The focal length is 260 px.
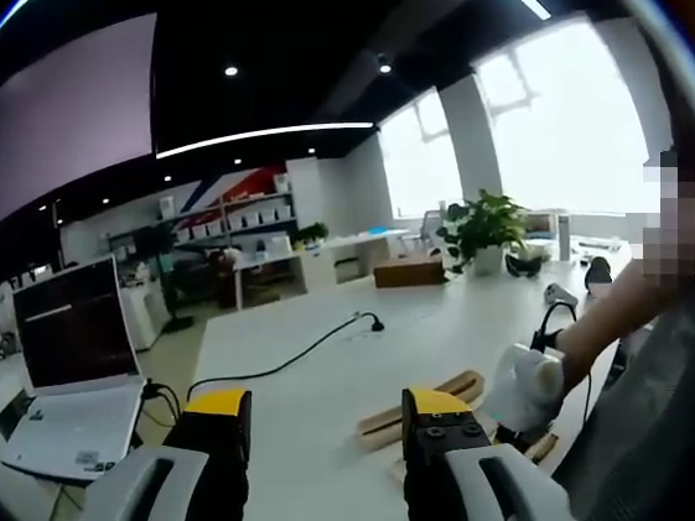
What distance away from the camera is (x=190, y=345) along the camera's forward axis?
2.747 metres

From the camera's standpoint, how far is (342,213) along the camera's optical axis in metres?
6.226

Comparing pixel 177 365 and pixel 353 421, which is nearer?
pixel 353 421

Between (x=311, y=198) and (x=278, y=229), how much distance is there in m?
1.061

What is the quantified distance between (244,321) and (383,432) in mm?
826

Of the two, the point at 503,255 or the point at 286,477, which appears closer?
the point at 286,477

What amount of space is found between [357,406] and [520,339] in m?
0.412

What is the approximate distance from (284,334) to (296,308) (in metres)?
0.265

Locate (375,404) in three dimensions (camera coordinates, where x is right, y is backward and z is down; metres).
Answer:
(0.053, -0.423, 0.259)

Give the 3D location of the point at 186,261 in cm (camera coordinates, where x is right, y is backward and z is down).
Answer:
(-339.5, -480.9, -0.6)

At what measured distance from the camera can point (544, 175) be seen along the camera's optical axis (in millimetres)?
2115

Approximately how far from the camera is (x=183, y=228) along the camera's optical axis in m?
5.027

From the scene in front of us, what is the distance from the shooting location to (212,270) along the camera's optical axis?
4.606m

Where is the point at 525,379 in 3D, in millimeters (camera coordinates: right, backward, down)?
(145, -159, 93)

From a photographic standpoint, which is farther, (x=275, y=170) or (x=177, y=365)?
(x=275, y=170)

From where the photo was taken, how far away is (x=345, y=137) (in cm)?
577.9

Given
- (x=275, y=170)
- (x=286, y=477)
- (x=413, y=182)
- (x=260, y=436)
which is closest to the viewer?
(x=286, y=477)

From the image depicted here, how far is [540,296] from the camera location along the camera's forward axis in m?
0.694

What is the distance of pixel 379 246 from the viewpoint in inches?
151.44

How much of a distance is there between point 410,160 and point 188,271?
4.772 m

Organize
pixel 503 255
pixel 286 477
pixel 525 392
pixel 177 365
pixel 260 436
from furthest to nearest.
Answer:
pixel 177 365
pixel 503 255
pixel 260 436
pixel 286 477
pixel 525 392

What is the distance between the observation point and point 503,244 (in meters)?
1.035

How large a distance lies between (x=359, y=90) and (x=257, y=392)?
4.233 meters
